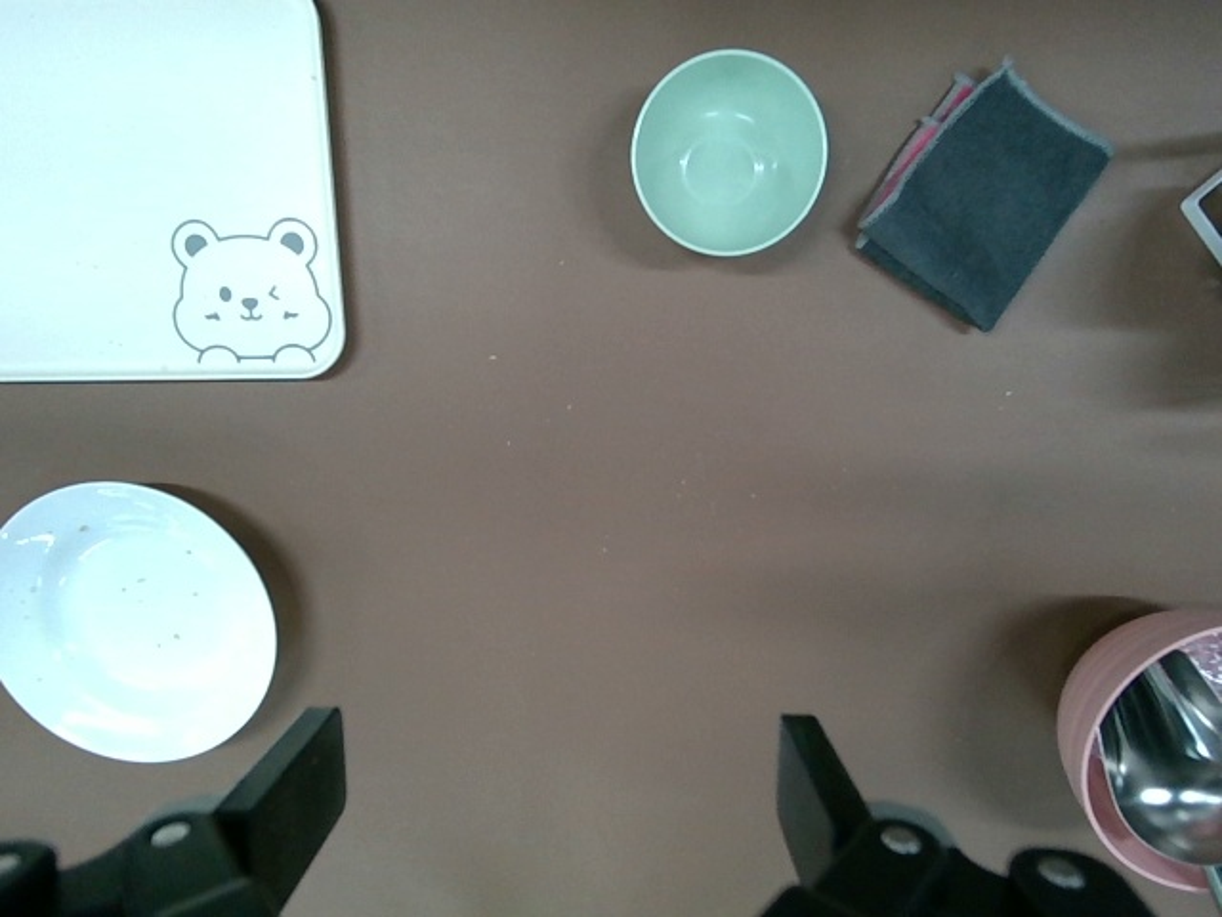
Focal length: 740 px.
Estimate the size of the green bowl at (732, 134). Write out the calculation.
Physical size ~ 12.1 cm
Edge pixels: (729, 50), (729, 255)
Size in pixels = 255 - 50 = 205 px
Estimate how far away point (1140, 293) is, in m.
0.512
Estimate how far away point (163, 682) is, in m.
0.585
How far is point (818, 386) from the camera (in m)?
0.532
